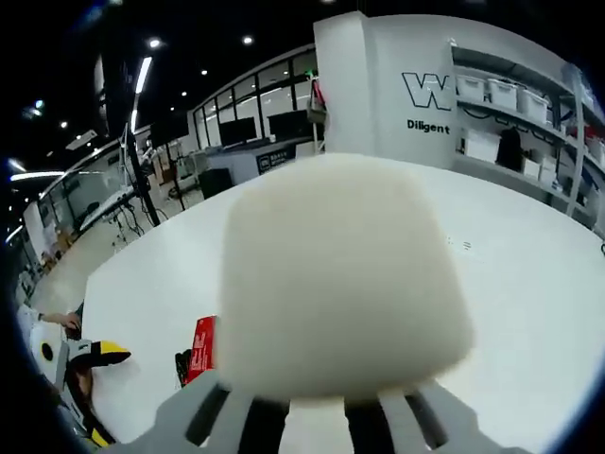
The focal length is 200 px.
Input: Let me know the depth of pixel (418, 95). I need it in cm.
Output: 165.8 cm
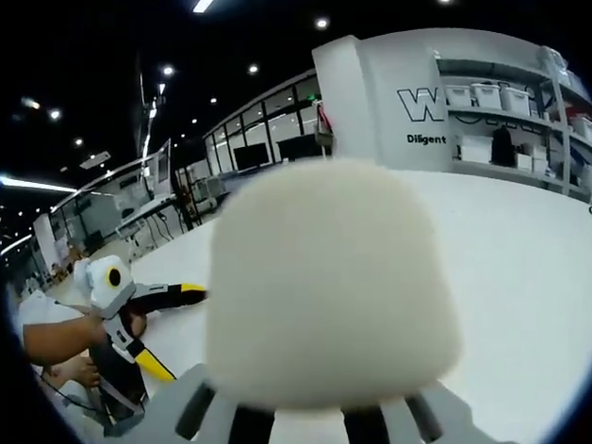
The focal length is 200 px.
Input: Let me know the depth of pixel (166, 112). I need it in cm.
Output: 332.2 cm
